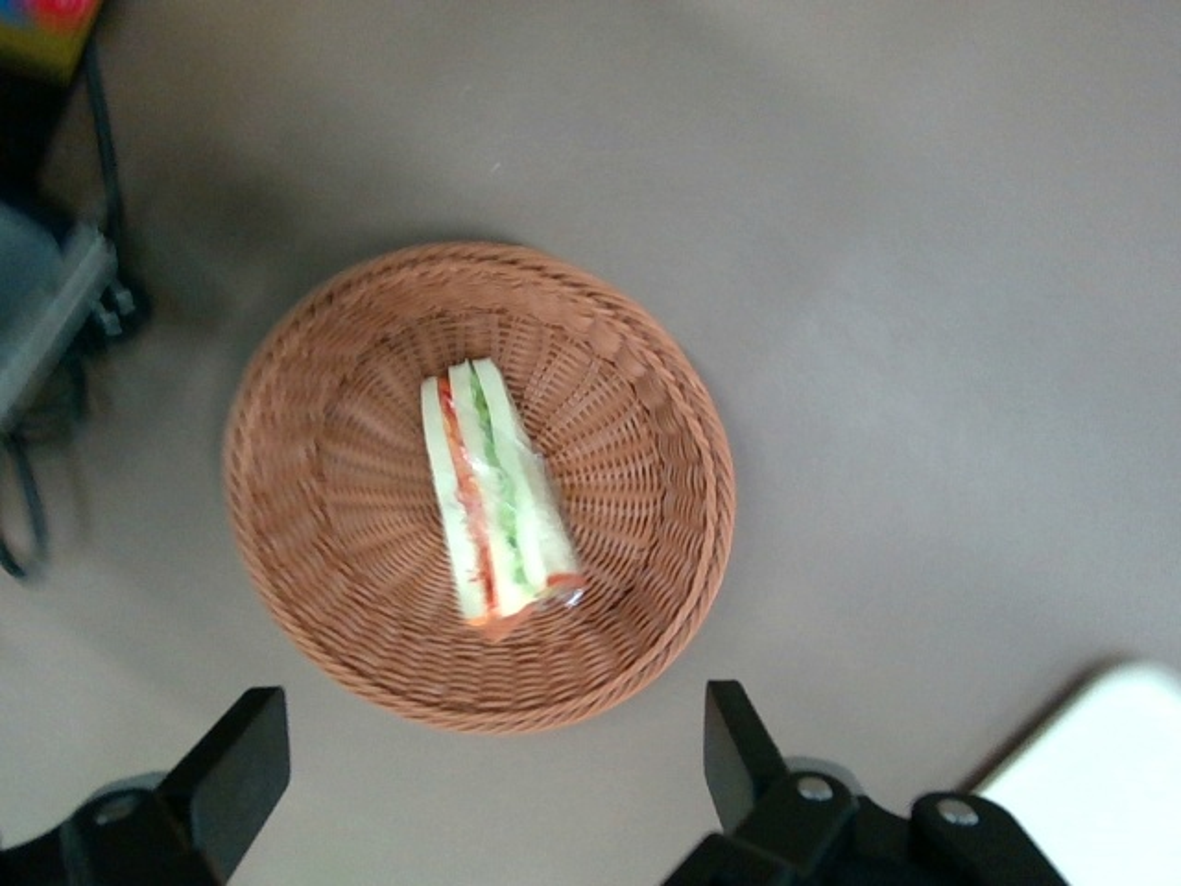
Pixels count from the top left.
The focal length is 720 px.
Question: Not the length, the width: how wide is the basket near (333, 556)? Roughly is fine. Tell me briefly.
Answer: 29 cm or so.

Question: How much is the width of the sandwich near (497, 493)? Roughly is fine. Tell me briefly.
Answer: Just about 6 cm.

Question: Which of the two, the sandwich near (497, 493) or the basket near (333, 556), is further from the camera? Answer in a sentence.
Answer: My answer is the basket.

